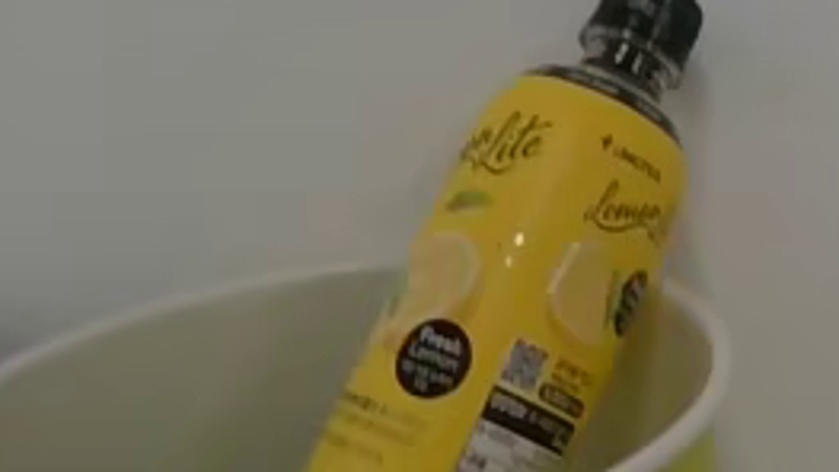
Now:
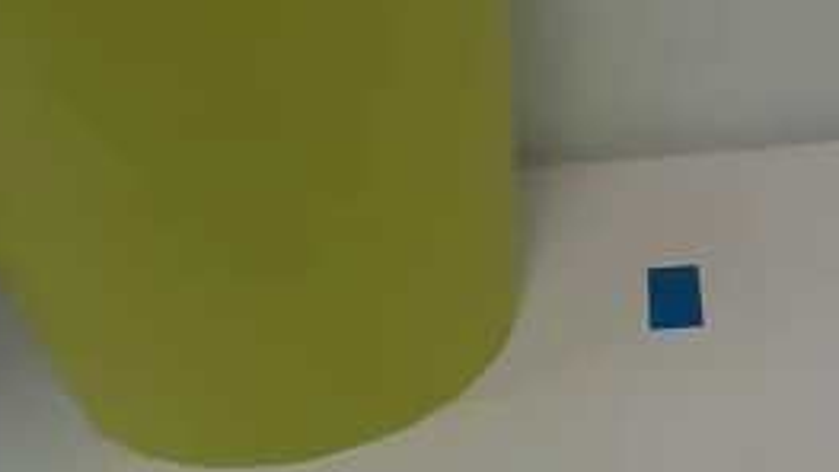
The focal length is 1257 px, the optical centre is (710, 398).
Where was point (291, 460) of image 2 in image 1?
out of view
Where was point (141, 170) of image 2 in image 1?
out of view
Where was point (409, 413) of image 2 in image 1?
out of view
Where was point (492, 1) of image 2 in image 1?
out of view
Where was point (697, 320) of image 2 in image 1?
out of view
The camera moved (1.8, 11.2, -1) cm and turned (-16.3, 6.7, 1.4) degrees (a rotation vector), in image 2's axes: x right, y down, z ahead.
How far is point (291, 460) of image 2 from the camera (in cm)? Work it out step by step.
In image 1: out of view, so can't triangulate
Depth: about 39.0 cm
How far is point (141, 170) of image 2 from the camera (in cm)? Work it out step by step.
In image 1: out of view, so can't triangulate
Depth: about 31.3 cm
